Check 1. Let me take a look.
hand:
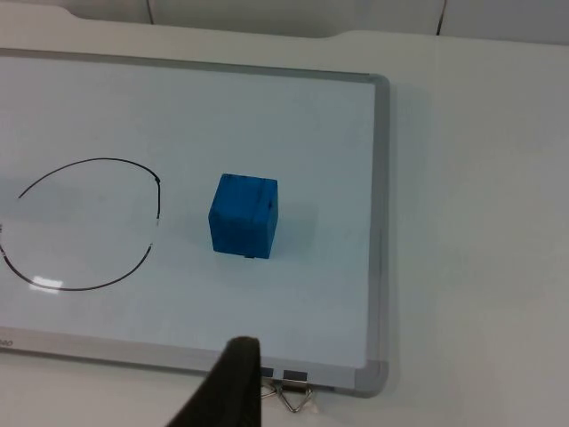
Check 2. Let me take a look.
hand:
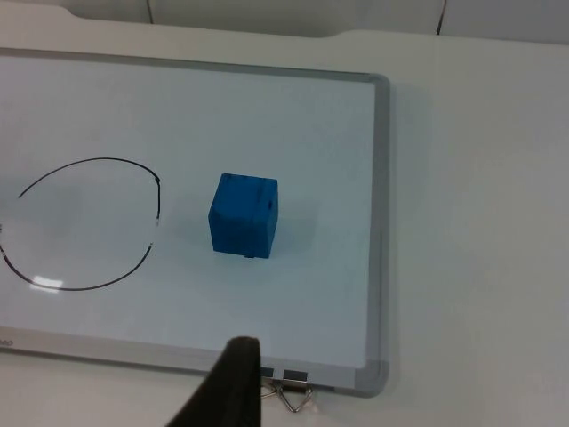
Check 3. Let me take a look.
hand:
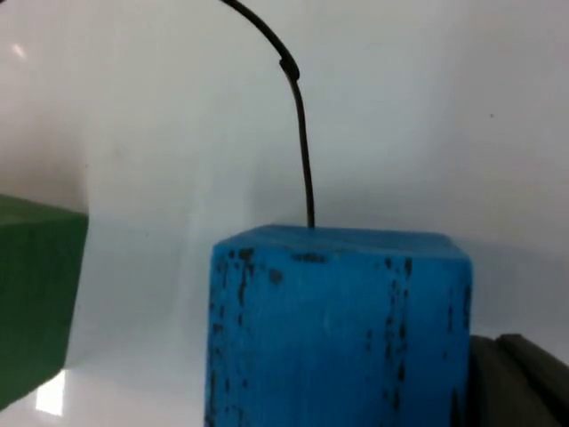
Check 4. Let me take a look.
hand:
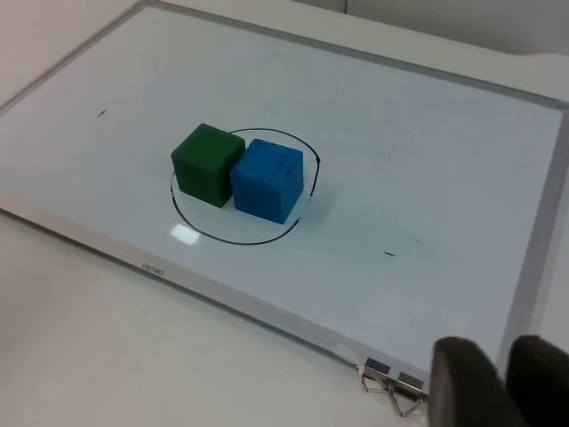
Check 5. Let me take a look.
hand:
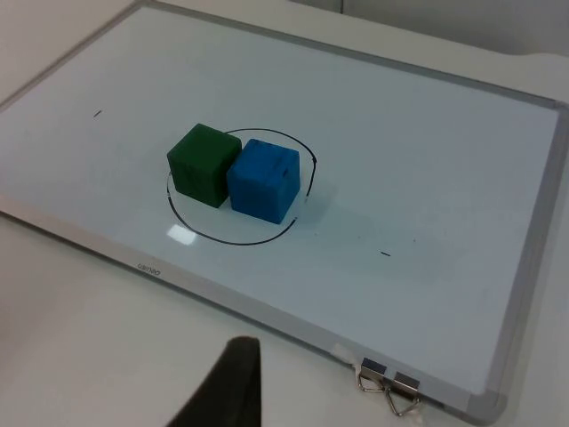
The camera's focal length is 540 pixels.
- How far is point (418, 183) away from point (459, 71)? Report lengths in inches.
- 8.3 in
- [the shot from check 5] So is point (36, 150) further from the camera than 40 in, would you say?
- Nope
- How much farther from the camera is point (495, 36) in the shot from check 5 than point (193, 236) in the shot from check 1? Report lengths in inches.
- 9.1 in
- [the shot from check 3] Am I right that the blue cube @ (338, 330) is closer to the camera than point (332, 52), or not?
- Yep
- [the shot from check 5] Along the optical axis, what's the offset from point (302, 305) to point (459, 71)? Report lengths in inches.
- 8.5 in
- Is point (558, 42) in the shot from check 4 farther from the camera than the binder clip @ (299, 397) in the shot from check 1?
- Yep
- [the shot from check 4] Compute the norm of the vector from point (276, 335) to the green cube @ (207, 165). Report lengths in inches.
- 6.3 in
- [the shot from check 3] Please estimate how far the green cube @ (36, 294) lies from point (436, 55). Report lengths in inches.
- 4.8 in
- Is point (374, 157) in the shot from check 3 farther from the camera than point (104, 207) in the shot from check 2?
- Nope
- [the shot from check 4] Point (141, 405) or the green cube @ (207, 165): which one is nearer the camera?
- Point (141, 405)
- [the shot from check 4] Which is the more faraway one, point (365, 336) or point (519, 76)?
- Point (519, 76)
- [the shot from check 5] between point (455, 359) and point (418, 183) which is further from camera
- Point (418, 183)
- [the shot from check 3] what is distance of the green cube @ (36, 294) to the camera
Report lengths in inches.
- 5.6 in
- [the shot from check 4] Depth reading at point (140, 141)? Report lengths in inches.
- 22.6 in
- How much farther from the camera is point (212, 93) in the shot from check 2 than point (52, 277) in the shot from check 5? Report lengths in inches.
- 5.9 in
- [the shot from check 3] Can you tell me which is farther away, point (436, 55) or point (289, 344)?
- Point (436, 55)
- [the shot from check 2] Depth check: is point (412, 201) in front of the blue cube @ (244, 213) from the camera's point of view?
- Nope
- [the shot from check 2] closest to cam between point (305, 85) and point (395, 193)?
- Point (395, 193)
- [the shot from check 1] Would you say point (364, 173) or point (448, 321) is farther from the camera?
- Point (364, 173)
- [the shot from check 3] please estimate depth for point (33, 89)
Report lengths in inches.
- 6.5 in
